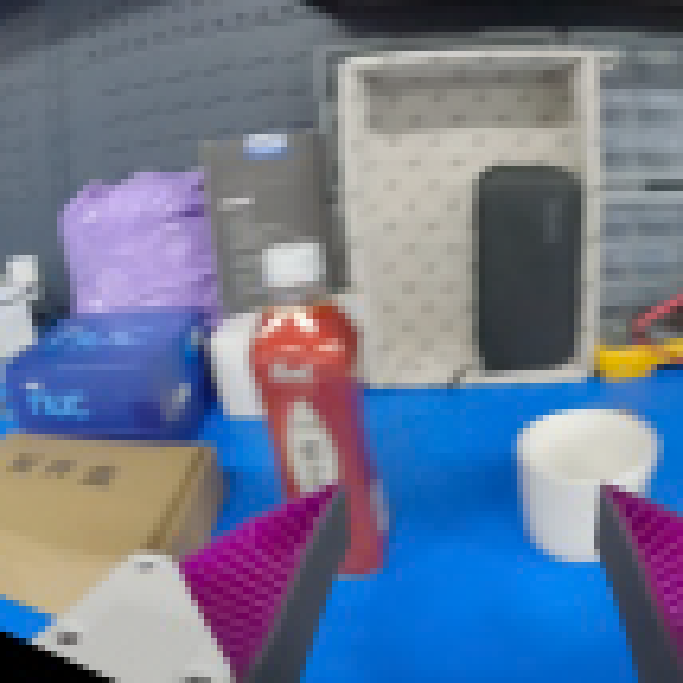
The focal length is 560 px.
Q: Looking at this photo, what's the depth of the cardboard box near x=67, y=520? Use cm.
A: 34.8 centimeters
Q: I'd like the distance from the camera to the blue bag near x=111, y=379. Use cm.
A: 49.6 centimeters
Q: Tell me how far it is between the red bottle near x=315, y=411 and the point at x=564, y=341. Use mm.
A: 361 millimeters
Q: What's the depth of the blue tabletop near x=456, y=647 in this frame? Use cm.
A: 29.3 centimeters
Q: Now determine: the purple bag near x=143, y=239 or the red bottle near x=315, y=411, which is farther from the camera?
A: the purple bag
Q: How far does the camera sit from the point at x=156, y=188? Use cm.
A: 63.4 centimeters
